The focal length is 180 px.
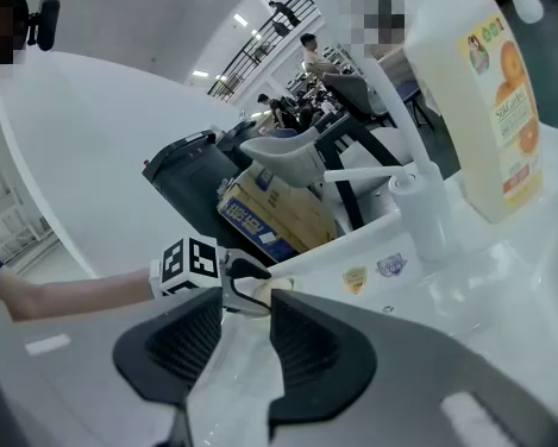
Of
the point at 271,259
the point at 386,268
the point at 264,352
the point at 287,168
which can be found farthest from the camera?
the point at 271,259

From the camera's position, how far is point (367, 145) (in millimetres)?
429

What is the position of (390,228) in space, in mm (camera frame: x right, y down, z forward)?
(171, 11, 261)

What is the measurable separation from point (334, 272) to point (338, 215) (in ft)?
3.508

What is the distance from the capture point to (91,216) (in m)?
0.247

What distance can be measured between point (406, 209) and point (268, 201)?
1.889 feet

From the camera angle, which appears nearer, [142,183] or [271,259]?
[142,183]

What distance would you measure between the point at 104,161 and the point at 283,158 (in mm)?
500

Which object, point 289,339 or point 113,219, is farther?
point 113,219

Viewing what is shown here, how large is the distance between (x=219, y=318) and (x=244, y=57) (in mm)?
6221

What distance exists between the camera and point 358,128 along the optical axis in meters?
0.405

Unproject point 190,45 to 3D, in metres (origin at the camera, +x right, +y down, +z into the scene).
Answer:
(-2.141, -4.673, 2.995)

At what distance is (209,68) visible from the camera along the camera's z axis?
12.794ft

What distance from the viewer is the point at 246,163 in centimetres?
140.5

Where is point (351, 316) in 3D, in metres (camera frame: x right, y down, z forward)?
(0.032, 0.041, 0.075)

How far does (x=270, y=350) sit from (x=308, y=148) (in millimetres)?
464

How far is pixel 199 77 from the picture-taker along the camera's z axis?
12.780ft

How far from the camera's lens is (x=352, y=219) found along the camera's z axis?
1.856 ft

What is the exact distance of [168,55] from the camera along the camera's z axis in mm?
2819

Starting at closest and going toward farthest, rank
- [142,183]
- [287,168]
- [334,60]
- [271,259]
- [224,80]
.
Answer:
[142,183]
[287,168]
[271,259]
[334,60]
[224,80]

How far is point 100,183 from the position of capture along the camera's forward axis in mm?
278

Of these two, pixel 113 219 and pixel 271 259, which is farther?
pixel 271 259

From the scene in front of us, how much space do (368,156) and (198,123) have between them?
2.540 meters
